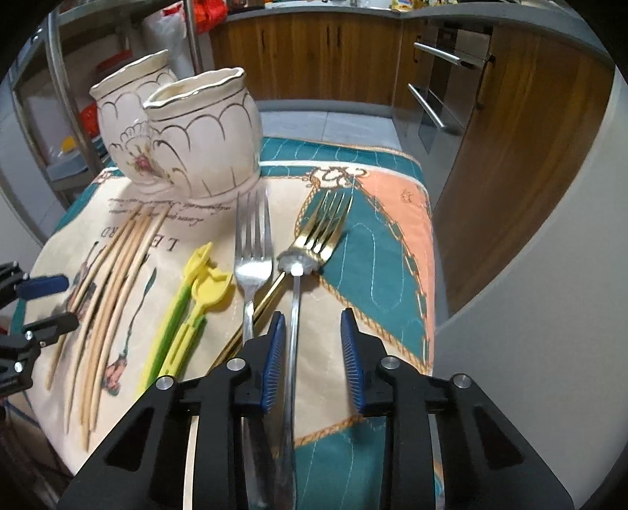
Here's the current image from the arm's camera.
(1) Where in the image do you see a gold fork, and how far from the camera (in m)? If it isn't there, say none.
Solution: 322,232, 0.163 metres
